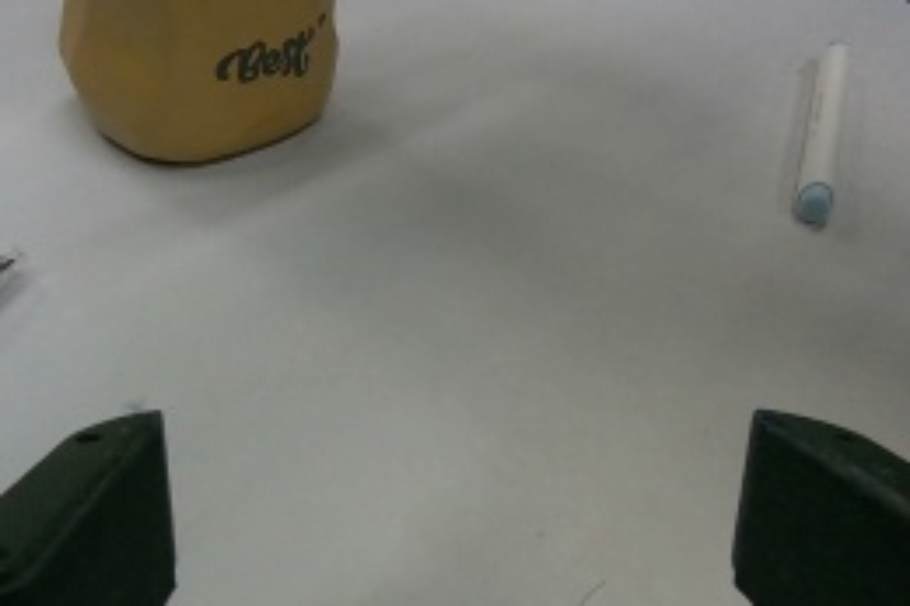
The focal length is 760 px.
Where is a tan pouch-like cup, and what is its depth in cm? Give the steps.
Location: (197, 57)
Opposite edges: (71, 71), (334, 71)
Apparent size = 334 - 71 = 263 px
Physical size ~ 7.8 cm
Depth = focal length * physical size / apparent size = 760 * 7.8 / 263 = 22.5 cm
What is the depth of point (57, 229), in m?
0.21
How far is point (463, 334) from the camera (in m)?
0.20
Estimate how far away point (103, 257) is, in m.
0.20
